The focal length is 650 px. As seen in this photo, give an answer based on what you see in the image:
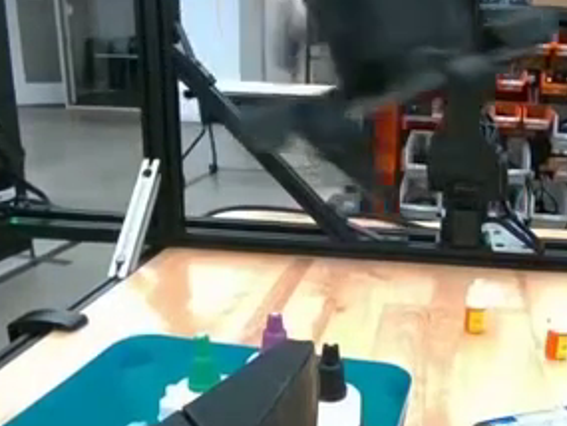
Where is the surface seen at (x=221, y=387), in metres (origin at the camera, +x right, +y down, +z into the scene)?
(-0.007, 0.022, 0.081)

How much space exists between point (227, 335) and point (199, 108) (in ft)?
1.025

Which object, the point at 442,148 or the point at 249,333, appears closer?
the point at 249,333

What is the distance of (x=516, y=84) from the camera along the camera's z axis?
2.172 m

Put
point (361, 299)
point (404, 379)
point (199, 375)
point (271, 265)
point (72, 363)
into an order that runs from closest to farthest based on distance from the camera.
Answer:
point (404, 379) → point (199, 375) → point (72, 363) → point (361, 299) → point (271, 265)

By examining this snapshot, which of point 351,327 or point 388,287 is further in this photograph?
point 388,287

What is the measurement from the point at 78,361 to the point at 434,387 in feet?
0.941

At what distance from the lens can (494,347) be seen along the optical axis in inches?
21.26

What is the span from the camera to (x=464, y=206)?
0.733 metres

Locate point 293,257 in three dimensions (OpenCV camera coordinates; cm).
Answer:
(1.4, 5.5, 79.4)

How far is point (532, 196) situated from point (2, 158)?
187.8 centimetres

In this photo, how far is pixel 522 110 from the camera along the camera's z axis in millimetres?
2208

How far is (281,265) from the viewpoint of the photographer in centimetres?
76.2

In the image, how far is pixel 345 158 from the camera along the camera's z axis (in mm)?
339

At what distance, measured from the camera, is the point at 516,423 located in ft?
1.198

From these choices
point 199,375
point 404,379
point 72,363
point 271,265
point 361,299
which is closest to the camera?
point 404,379

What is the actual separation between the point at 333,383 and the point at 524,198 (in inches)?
83.49

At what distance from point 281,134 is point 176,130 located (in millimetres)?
489

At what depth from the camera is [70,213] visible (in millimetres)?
927

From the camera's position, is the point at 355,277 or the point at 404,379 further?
the point at 355,277

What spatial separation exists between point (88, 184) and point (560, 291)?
3.068m

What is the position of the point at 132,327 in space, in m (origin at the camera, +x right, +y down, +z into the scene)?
(-0.133, 0.104, 0.604)

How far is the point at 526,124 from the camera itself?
2.196 meters
